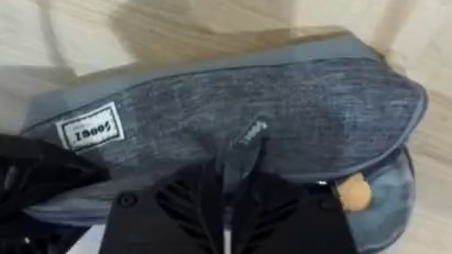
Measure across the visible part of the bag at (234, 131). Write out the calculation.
Real size: about 21.7 cm
Endpoints: (30, 111), (406, 149)
Size in the image = sqrt((406 - 30)^2 + (149 - 111)^2) = 378 px
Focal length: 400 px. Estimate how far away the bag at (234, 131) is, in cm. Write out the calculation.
Depth = focal length * real size / size in the image = 400 * 21.7 / 378 = 23.0 cm
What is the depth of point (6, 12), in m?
0.229
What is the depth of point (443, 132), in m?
0.281
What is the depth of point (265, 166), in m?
0.213
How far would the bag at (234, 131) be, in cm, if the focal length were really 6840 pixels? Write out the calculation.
Depth = focal length * real size / size in the image = 6840 * 21.7 / 378 = 392.7 cm
